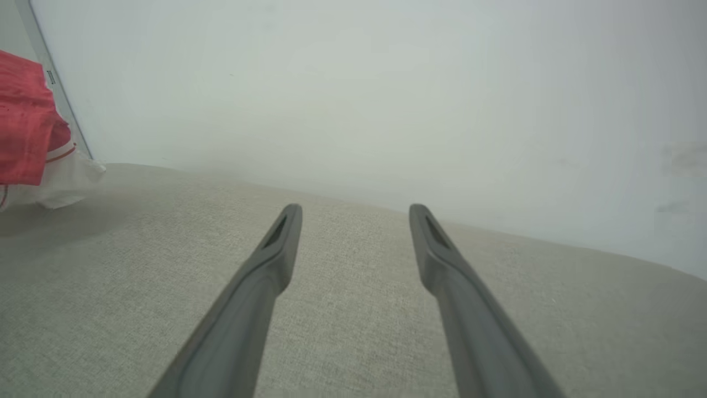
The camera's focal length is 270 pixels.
[request] how much further is the spot at pixel [189, 113] than the spot at pixel [389, 290] from the cam
Answer in millimetres. Just the number.
[reply] 368
[request] What is the distance between the camera and the spot at pixel [101, 81] in millimetres? Just the number.
[reply] 672
[request] Straight-line distance, the spot at pixel [189, 113] to the spot at pixel [101, 81] in millimetres? Just the number.
[reply] 291
[request] depth from camera for the spot at pixel [610, 120]
Answer in millimetres. Just the number.
[reply] 405
[request] How far apart are the spot at pixel [389, 290] and the spot at pixel [520, 219] in real space, point to point in millimetres? Just the number.
[reply] 386
